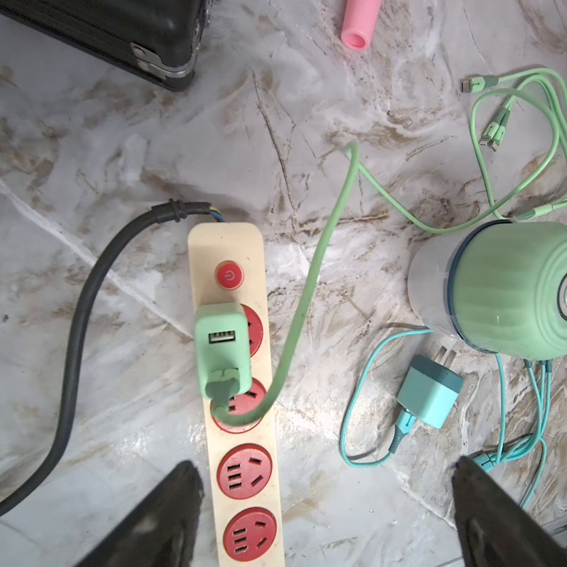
the teal adapter @ (431, 392) offset left or right of the jaws (inches; count left as positive):
-3.3
forward end effector travel left to the teal adapter @ (431, 392) (inches):
5.2
the green adapter @ (222, 354) distance to camera (inches):
6.3
forward gap from the gripper tips along the gripper's axis to the mint green meat grinder (inches):
4.0
EE-frame delta to the power strip (inches; use signs: + is left and up and forward):
2.2, -4.8, 2.9
TCP correction for the mint green meat grinder (inches; use signs: + is left and up):
-4.3, 0.3
the green adapter @ (222, 354) left-right relation to gripper:
left
